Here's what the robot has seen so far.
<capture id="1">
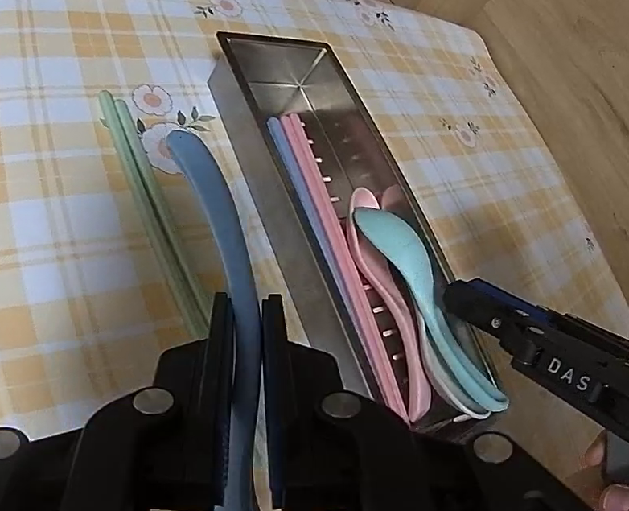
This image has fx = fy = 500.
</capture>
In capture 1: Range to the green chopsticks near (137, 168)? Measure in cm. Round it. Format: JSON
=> {"estimate_cm": 26}
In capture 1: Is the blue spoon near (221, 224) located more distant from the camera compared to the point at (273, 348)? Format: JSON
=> {"estimate": true}
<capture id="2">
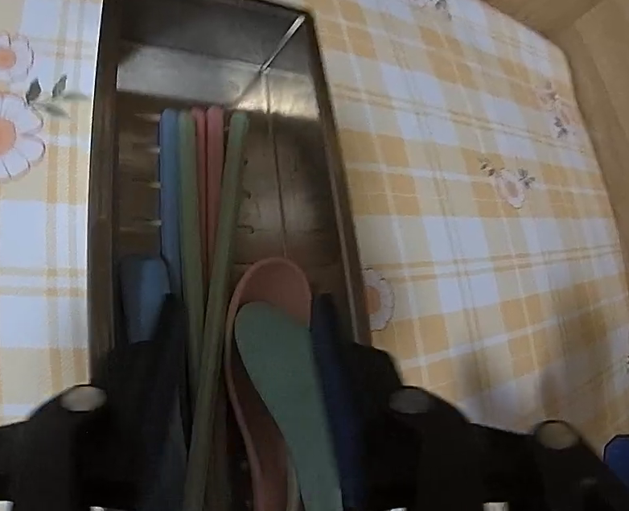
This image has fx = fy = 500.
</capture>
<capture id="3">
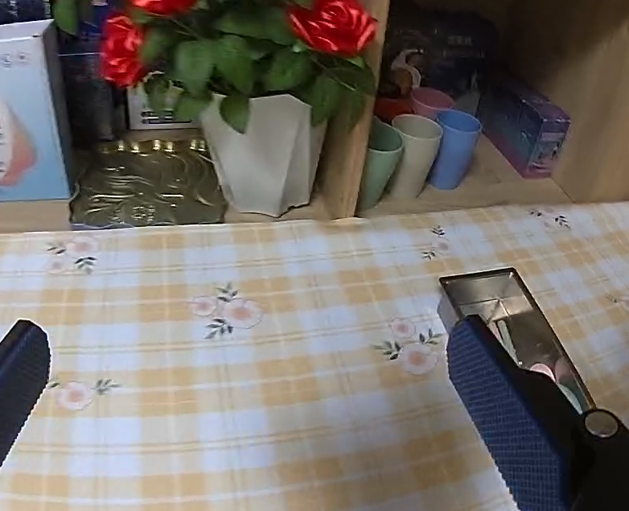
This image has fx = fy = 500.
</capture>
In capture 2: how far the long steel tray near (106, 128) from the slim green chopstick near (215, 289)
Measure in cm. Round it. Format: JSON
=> {"estimate_cm": 7}
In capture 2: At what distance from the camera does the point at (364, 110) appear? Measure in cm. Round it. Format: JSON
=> {"estimate_cm": 27}
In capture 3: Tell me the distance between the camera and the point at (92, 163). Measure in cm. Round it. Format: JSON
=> {"estimate_cm": 67}
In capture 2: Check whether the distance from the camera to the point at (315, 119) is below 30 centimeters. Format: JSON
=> {"estimate": true}
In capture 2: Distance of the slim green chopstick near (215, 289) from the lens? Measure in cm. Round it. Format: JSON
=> {"estimate_cm": 18}
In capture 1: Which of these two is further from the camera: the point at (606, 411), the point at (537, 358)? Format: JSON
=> {"estimate": "point at (537, 358)"}
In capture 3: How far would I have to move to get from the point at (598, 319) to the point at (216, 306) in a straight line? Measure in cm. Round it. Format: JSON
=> {"estimate_cm": 44}
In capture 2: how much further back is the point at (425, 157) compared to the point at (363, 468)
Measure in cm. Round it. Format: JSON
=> {"estimate_cm": 22}
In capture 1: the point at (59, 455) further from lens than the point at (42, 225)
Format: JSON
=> {"estimate": false}
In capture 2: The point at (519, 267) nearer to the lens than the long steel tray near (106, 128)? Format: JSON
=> {"estimate": false}
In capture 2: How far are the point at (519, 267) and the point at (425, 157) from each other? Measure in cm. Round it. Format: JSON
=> {"estimate_cm": 10}
